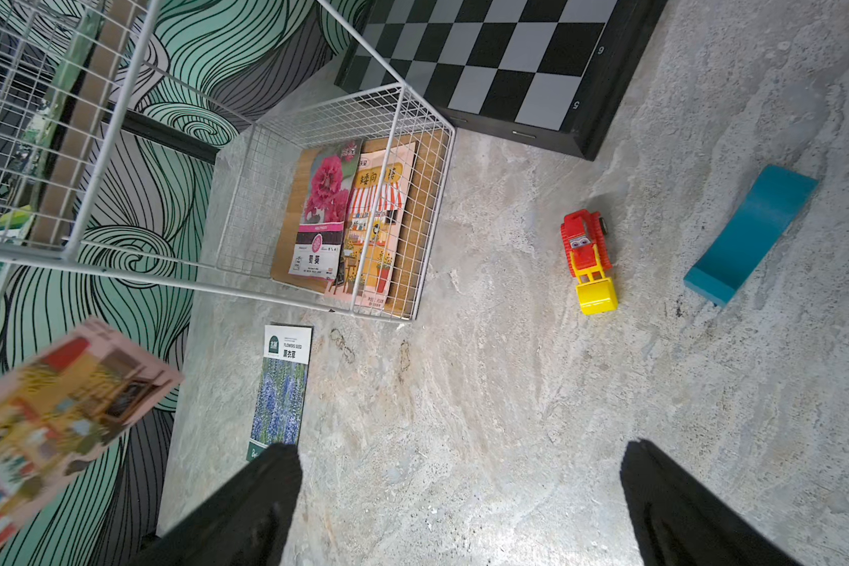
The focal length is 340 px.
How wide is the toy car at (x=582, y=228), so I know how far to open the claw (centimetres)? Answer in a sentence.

To fit around the toy car at (x=582, y=228), the fingers should spread 2.8cm.

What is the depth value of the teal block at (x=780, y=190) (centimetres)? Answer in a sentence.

Measured from the camera, the teal block at (x=780, y=190) is 19.3cm away.

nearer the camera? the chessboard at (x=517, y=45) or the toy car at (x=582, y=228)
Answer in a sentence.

Out of the chessboard at (x=517, y=45) and the toy car at (x=582, y=228), closest to the camera is the toy car.

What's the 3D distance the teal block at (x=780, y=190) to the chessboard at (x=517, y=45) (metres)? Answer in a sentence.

Going straight from the teal block at (x=780, y=190) to the chessboard at (x=517, y=45) covers 0.216m.

